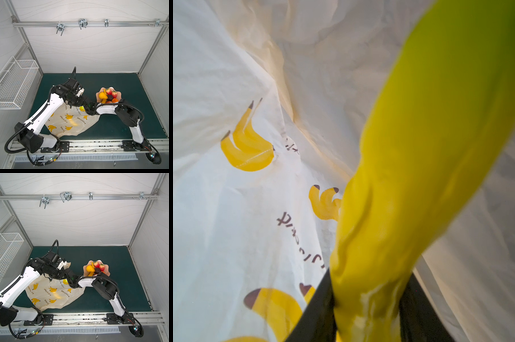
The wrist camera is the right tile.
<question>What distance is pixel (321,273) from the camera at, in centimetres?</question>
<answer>approximately 16.6 centimetres</answer>
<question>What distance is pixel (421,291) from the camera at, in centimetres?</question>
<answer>approximately 7.5 centimetres</answer>
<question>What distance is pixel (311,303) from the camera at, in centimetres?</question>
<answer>approximately 7.3 centimetres</answer>
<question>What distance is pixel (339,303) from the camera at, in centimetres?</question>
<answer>approximately 7.2 centimetres</answer>
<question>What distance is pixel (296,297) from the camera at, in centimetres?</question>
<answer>approximately 17.1 centimetres</answer>
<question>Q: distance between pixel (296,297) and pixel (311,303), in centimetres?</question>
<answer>approximately 11.7 centimetres</answer>
